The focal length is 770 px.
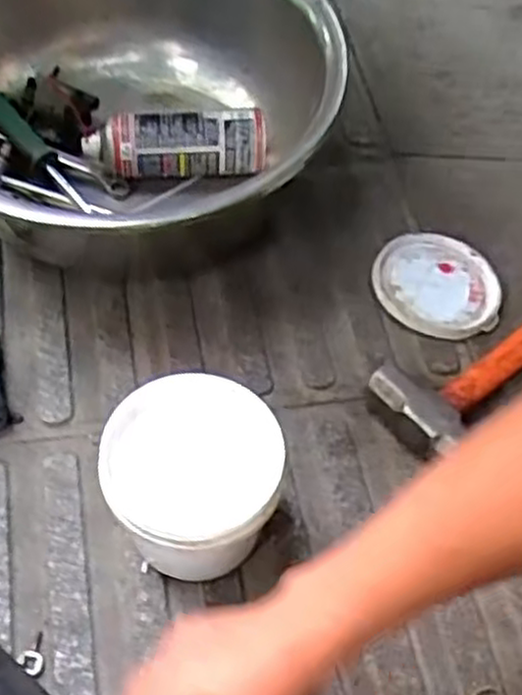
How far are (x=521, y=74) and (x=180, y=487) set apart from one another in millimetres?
786

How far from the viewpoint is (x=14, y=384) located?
68.7 cm

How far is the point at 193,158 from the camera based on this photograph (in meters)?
0.793

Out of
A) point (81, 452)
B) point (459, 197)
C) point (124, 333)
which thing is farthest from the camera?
point (459, 197)

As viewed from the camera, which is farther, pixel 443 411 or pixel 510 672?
pixel 443 411

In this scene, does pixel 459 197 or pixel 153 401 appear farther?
pixel 459 197

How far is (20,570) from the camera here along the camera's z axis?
58.2cm

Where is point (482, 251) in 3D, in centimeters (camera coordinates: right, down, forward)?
(22.7, -9.7, 82.2)

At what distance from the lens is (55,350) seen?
0.706m

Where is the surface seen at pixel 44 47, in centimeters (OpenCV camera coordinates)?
(-23.2, -31.9, 84.5)

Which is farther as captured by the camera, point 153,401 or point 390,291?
point 390,291

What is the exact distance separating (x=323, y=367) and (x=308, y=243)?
0.483 ft

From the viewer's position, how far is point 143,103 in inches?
35.99

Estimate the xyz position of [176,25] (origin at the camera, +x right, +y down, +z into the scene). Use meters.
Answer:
(-0.097, -0.360, 0.900)

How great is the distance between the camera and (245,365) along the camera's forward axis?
71.2 centimetres

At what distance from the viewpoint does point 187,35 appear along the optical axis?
880 millimetres

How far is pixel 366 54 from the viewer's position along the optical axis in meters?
0.977

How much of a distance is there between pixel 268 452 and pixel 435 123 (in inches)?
22.06

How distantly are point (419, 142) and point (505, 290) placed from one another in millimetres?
213

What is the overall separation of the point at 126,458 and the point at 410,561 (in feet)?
0.727

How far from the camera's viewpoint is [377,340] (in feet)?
2.434

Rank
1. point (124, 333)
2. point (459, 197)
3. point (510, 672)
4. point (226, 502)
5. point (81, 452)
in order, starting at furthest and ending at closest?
1. point (459, 197)
2. point (124, 333)
3. point (81, 452)
4. point (510, 672)
5. point (226, 502)

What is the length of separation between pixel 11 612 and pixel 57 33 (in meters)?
0.599
